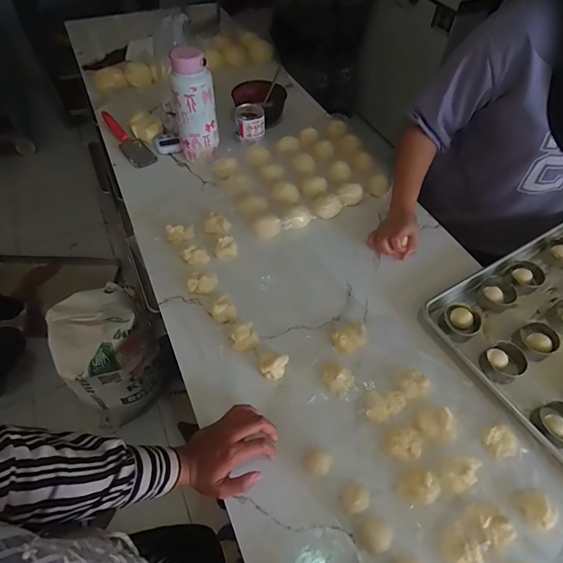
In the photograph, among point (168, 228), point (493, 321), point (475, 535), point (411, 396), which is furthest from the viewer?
point (168, 228)

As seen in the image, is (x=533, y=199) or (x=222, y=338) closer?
(x=222, y=338)

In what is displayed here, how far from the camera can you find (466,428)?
0.557 m

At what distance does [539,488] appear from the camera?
1.683ft

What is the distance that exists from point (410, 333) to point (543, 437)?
0.763 feet

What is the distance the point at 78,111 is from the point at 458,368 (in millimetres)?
2485

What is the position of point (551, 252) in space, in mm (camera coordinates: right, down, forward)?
(525, -55, 760)

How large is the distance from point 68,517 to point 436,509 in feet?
1.398

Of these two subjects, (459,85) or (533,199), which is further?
(533,199)

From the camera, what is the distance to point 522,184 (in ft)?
2.509

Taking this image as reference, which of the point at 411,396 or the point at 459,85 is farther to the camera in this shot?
the point at 459,85

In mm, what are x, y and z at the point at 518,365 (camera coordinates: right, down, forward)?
(373, 132, 615)

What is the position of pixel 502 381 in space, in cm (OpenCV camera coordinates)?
(35.3, 16.0, 62.7)

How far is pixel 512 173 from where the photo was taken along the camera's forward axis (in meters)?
0.744

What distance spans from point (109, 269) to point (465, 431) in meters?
1.630

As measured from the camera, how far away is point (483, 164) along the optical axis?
81.0cm

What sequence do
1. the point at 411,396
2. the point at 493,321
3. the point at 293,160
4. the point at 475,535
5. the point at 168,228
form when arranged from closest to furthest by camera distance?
the point at 475,535, the point at 411,396, the point at 493,321, the point at 168,228, the point at 293,160

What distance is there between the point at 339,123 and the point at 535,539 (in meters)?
0.895

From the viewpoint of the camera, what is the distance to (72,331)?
3.668 feet

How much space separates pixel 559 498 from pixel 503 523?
100 millimetres

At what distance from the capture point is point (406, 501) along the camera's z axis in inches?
20.06

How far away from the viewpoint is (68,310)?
1.125 m

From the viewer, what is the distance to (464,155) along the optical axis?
84.3cm
